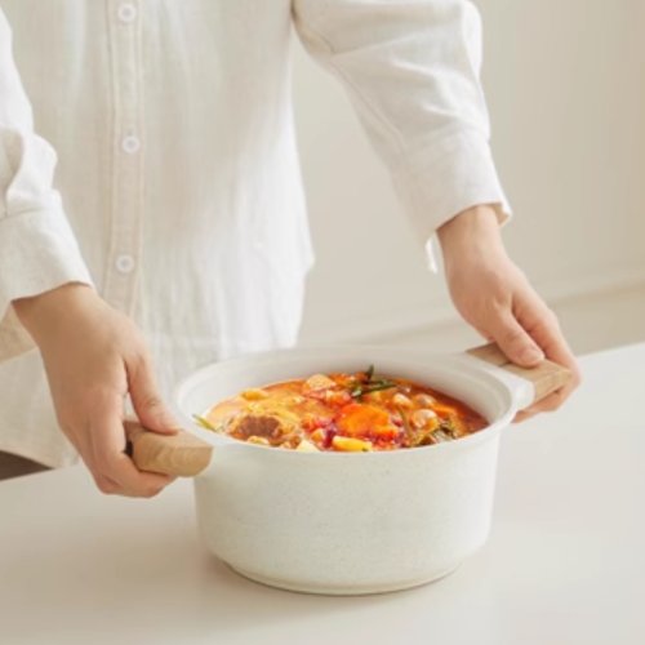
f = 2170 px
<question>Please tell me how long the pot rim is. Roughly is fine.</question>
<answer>25 centimetres</answer>
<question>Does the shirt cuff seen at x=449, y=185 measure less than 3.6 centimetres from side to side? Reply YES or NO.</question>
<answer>NO</answer>
